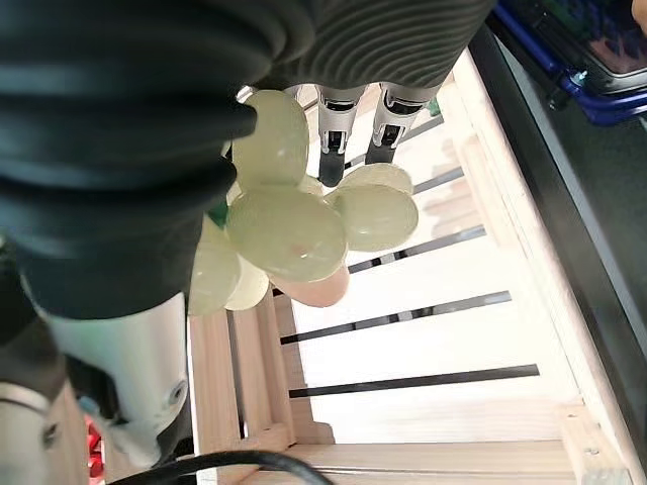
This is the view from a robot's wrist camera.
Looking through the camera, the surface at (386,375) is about 39 centimetres away.
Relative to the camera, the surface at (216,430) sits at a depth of 36 centimetres.
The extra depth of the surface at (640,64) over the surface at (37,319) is 16 centimetres.
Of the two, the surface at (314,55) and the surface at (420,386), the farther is the surface at (420,386).
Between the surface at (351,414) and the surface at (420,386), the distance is 10 centimetres.
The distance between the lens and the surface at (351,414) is 41 centimetres.
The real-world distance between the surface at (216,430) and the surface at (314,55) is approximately 39 centimetres.
